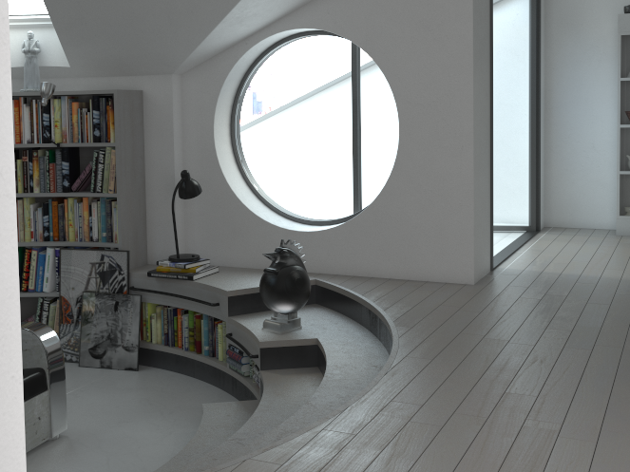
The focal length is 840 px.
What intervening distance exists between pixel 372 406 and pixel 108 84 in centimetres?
404

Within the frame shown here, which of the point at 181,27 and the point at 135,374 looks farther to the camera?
the point at 135,374

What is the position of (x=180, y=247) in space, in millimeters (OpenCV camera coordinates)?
(-1046, 88, 6506)

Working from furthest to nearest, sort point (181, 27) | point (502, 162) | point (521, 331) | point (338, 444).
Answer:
point (502, 162) → point (181, 27) → point (521, 331) → point (338, 444)

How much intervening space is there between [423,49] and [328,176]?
20.8 meters

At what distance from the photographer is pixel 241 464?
285 cm

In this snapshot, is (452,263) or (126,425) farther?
(452,263)

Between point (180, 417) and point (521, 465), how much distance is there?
2848 millimetres

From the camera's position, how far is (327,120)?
26278mm

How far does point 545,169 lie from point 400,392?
532 centimetres

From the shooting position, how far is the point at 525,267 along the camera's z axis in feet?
20.7

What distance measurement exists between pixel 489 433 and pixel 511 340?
129 cm

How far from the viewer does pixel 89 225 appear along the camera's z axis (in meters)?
6.38

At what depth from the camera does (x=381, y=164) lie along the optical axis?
141 feet

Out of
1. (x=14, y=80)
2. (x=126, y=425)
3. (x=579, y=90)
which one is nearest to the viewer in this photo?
(x=126, y=425)

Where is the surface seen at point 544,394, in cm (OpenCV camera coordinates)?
(93, 64, 355)

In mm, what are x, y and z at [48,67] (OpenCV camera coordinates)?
(-2077, -1309, 6397)

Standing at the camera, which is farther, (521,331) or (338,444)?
(521,331)

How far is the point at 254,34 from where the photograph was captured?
6096 mm

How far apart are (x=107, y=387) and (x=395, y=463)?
3395 mm

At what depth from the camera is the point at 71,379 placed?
5986 mm

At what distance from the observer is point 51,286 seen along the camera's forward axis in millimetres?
6476

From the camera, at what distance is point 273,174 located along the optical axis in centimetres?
2668
